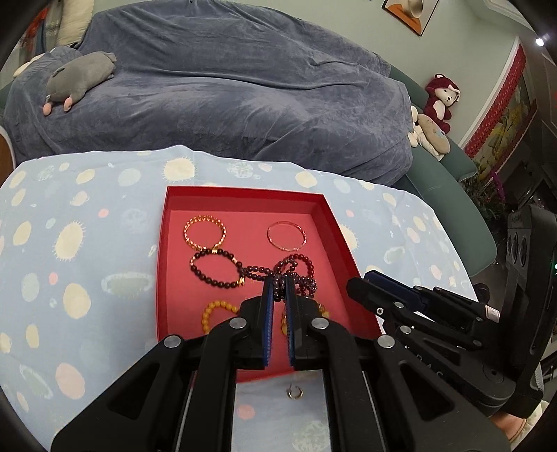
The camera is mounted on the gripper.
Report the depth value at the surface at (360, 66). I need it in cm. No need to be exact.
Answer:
108 cm
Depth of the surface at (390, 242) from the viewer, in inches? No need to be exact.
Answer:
16 in
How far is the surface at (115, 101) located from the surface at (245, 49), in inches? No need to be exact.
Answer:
28 in
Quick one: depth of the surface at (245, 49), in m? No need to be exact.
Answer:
0.83 m
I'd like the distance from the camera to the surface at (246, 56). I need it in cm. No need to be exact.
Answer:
85 cm
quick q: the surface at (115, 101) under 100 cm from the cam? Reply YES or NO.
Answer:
YES
